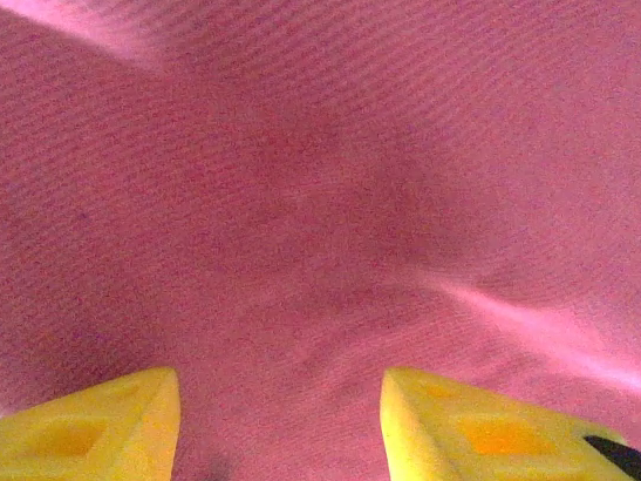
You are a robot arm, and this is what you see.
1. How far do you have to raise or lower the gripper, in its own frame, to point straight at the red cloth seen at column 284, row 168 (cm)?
4.2 cm up.
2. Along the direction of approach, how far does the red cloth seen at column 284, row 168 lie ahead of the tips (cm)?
Approximately 1.4 cm.
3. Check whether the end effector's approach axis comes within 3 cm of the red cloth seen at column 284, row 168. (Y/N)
N
